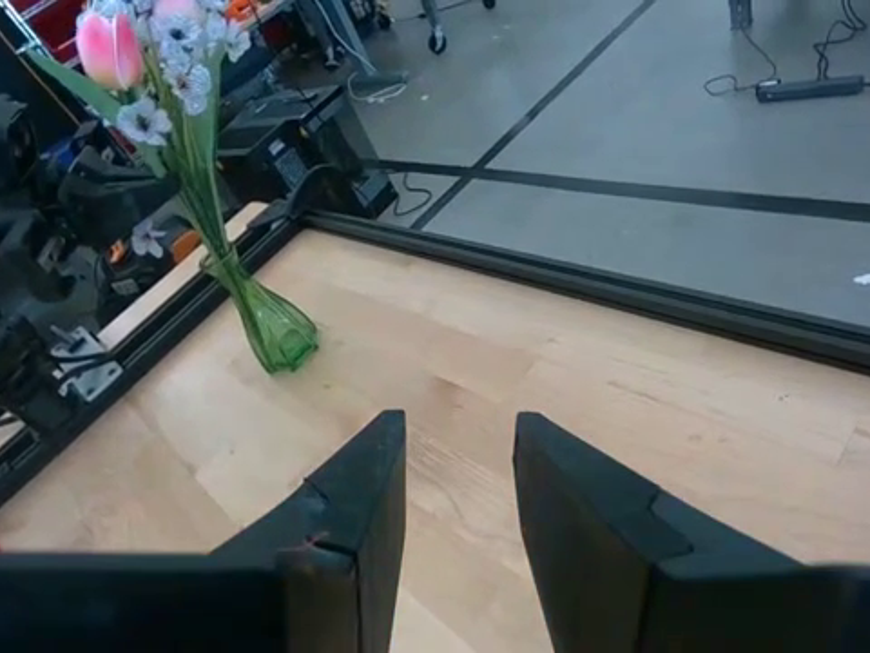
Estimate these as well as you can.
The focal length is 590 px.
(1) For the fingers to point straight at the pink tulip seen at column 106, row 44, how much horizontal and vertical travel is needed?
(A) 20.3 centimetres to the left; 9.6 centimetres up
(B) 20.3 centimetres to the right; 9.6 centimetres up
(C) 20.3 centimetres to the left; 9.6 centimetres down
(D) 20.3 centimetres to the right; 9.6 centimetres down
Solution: (A)
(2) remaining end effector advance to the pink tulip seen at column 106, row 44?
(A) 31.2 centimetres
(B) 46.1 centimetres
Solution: (A)
